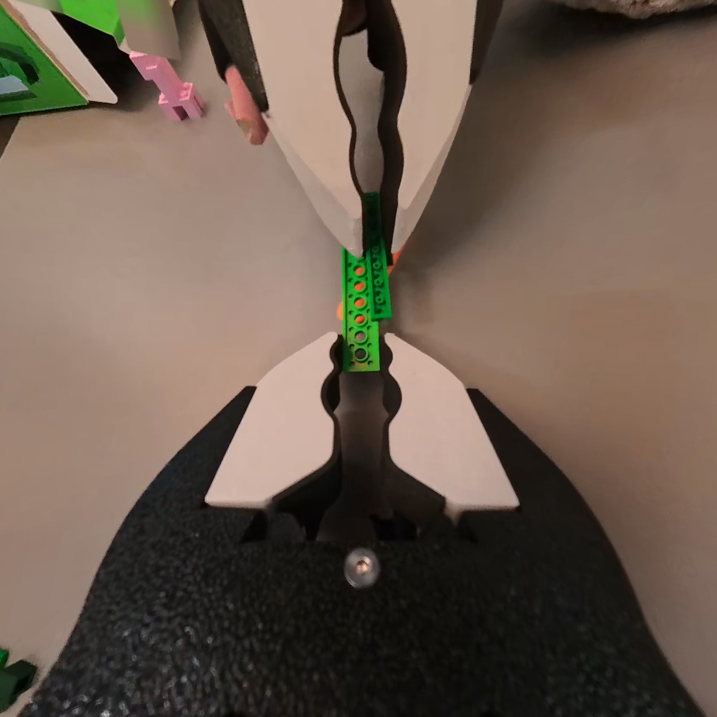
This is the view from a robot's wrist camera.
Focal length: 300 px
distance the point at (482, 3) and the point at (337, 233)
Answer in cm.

7.4

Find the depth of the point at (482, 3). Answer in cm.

8.3

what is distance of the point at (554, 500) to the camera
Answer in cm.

6.4

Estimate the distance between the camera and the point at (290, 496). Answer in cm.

6.5

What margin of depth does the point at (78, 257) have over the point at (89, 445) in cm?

4.1

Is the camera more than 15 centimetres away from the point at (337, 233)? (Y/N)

N.

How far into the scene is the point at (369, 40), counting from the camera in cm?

11.1

